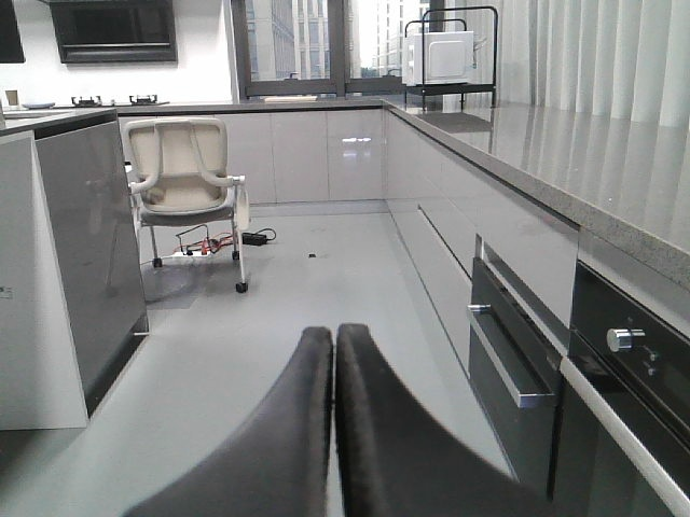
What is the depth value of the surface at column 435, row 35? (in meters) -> About 2.55 m.
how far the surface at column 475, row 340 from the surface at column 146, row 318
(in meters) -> About 1.38 m.
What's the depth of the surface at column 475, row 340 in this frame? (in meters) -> About 1.55 m.
